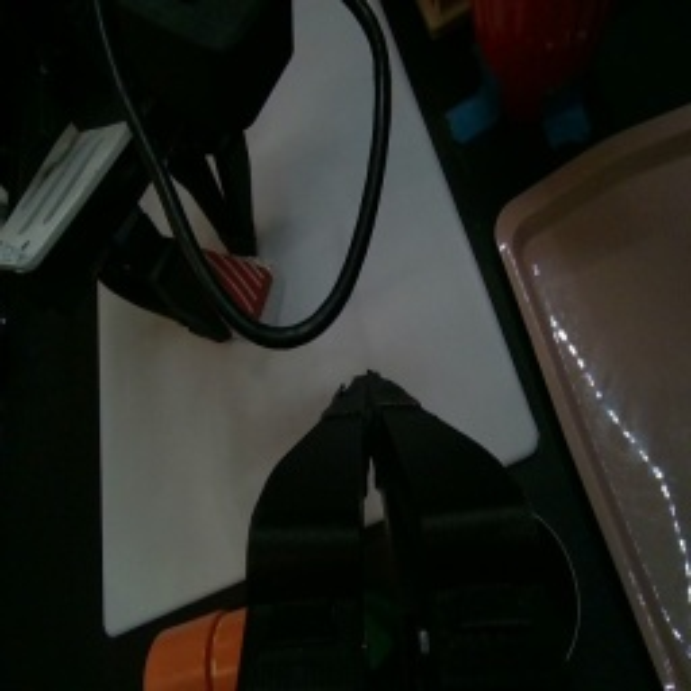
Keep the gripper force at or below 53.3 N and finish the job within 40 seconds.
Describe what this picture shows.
In a dimly lit scene, black gripper jaws point over a white board, with a looping black cable, a striped red item and other objects around it.
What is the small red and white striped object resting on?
The white board
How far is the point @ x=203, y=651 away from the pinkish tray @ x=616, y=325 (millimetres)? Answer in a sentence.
The vector from the point @ x=203, y=651 to the pinkish tray @ x=616, y=325 has a length of 258 mm.
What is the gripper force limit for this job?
53.3 N
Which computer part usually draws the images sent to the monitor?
The graphics card (GPU)
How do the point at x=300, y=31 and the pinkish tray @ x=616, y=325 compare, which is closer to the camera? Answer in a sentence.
Of the point at x=300, y=31 and the pinkish tray @ x=616, y=325, the one in front from the camera's view is the pinkish tray @ x=616, y=325.
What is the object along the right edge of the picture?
It is a pinkish tray with a raised rim.
